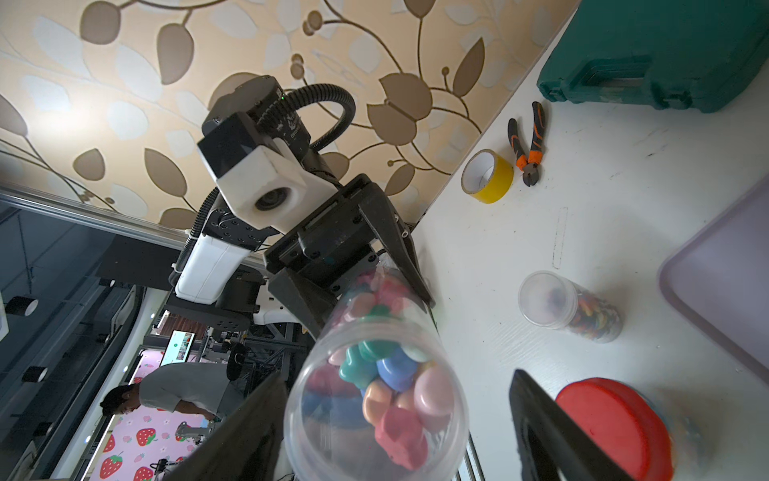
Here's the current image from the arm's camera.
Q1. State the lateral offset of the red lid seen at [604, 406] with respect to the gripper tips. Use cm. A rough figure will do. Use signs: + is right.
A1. 16

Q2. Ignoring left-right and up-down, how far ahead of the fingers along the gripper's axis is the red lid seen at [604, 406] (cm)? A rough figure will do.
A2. 7

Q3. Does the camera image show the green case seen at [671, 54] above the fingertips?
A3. yes

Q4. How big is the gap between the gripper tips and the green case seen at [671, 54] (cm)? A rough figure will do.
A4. 45

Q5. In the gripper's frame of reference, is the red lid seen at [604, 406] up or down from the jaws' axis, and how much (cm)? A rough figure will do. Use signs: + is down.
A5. 11

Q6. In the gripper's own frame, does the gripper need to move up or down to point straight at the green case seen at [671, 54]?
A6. up

